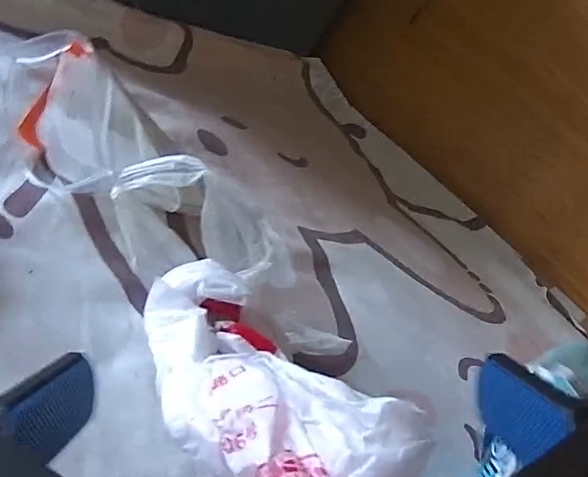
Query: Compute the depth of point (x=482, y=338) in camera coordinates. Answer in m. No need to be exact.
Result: From the viewpoint of this photo, point (x=482, y=338) is 0.38 m away.
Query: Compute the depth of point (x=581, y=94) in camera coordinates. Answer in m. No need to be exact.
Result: From the viewpoint of this photo, point (x=581, y=94) is 0.48 m away.
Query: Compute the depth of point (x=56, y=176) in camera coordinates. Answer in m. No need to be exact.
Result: From the viewpoint of this photo, point (x=56, y=176) is 0.26 m away.
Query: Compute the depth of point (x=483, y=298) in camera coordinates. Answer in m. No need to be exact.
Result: From the viewpoint of this photo, point (x=483, y=298) is 0.44 m away.
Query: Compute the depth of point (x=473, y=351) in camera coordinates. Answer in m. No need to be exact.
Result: From the viewpoint of this photo, point (x=473, y=351) is 0.36 m away.
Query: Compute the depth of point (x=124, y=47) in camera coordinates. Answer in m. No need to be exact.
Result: From the viewpoint of this photo, point (x=124, y=47) is 0.43 m away.
